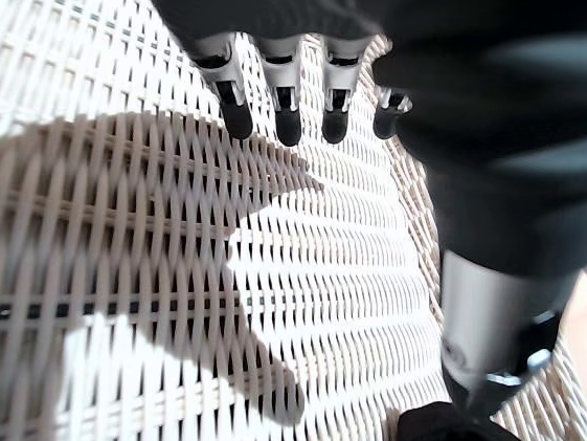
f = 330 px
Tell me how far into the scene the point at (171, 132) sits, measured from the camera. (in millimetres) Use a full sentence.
The point at (171, 132) has a depth from the camera of 140mm.
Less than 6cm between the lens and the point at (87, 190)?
No.
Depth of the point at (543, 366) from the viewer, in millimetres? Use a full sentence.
The point at (543, 366) is at a depth of 69mm.
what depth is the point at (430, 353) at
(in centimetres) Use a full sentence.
The z-distance from the camera to the point at (430, 353) is 20.3cm.
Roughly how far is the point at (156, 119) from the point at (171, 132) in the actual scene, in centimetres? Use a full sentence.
The segment joining the point at (156, 119) and the point at (171, 132) has a length of 0.7cm.
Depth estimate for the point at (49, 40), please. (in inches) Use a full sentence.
Seen from the camera, the point at (49, 40) lies at a depth of 4.6in.
